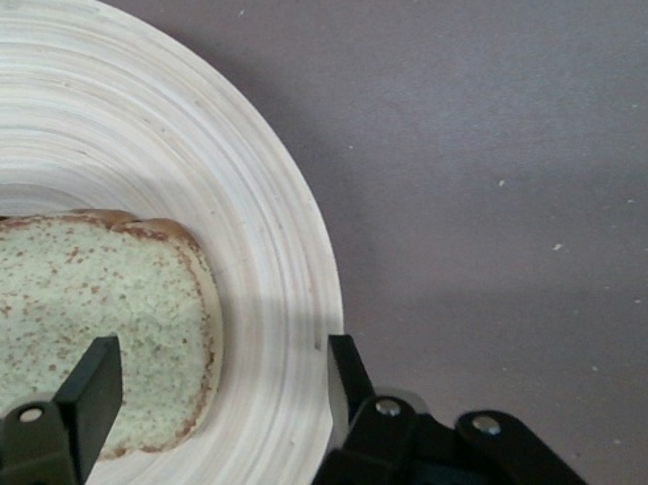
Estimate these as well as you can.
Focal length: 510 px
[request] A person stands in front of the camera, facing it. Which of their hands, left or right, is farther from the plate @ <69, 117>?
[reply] left
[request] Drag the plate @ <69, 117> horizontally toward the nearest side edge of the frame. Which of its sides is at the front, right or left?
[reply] left
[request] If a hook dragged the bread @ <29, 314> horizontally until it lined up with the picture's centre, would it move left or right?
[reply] right
